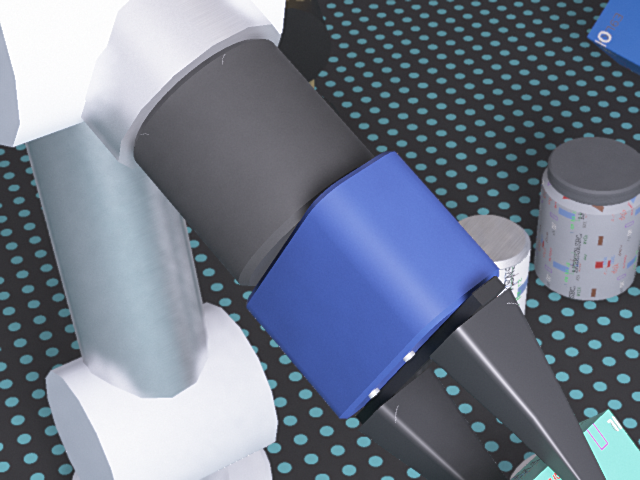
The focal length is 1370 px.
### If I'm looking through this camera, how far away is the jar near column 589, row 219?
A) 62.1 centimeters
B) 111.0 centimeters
B

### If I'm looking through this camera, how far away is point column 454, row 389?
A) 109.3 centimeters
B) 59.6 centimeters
A

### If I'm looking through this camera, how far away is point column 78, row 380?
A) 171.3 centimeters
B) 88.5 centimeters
B

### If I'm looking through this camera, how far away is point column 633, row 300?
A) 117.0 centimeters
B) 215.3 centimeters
A

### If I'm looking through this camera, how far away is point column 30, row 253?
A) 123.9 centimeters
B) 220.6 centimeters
A

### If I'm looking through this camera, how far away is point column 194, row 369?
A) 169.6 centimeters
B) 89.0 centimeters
B

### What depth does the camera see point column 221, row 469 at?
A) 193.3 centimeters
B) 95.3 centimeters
B

